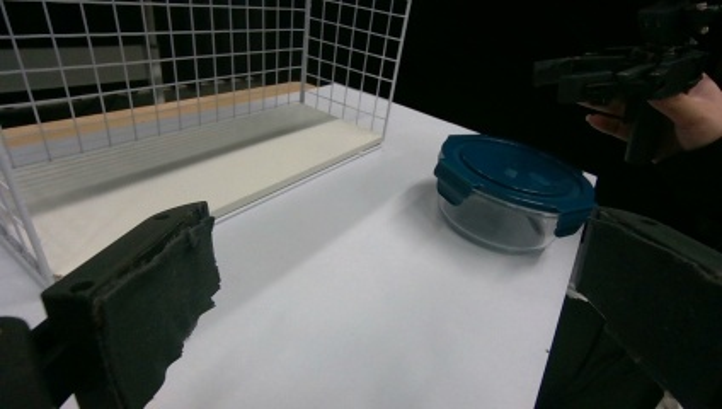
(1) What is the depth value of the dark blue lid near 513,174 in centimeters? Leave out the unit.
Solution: 36.8
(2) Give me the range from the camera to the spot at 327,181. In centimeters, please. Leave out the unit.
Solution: 41.2
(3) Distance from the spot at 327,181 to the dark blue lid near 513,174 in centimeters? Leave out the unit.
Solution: 19.4
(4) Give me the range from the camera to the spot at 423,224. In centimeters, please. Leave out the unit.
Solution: 37.2
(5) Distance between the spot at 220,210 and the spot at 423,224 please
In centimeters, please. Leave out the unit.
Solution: 19.2
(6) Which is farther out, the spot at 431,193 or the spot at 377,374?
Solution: spot at 431,193
